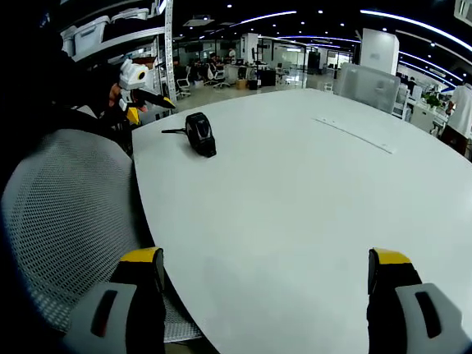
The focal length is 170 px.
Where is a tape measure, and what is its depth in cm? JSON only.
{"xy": [201, 132], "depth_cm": 36.3}
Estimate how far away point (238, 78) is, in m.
4.636
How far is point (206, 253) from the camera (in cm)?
20.1
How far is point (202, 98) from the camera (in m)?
3.703
